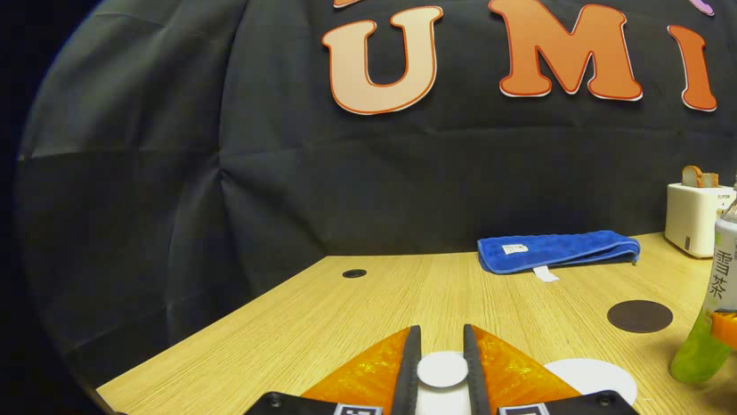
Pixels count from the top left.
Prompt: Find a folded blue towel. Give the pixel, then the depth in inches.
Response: column 558, row 249, 19.4 inches

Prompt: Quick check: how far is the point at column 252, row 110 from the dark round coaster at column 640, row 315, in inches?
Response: About 36.7 inches.

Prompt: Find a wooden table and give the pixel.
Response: column 295, row 328

